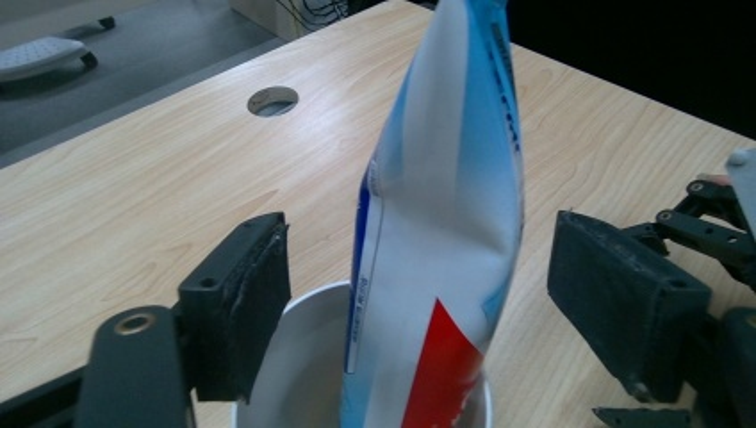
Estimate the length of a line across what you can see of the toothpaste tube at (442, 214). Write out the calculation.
True size ≈ 3.8 cm
Opposite edges: (359, 208), (520, 221)
Apparent size = sqrt((520 - 359)^2 + (221 - 208)^2) = 162 px
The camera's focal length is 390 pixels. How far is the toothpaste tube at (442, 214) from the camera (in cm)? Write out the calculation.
Distance from the camera = focal length * true size / apparent size = 390 * 3.8 / 162 = 9.1 cm
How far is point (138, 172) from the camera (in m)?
0.32
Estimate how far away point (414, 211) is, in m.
0.09
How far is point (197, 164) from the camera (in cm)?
32.2
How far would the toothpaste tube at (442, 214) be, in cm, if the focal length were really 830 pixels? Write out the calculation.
Distance from the camera = focal length * true size / apparent size = 830 * 3.8 / 162 = 19.5 cm
